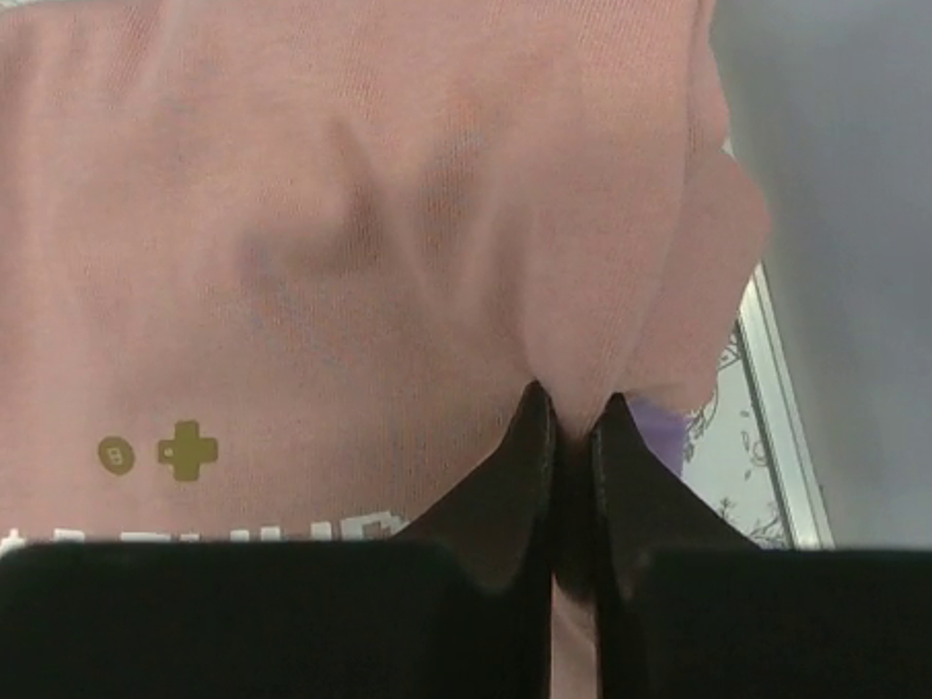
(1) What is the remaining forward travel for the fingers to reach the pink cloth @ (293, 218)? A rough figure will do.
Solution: 2 cm ahead.
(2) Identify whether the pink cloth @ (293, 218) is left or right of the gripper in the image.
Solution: Going by the photo, left.
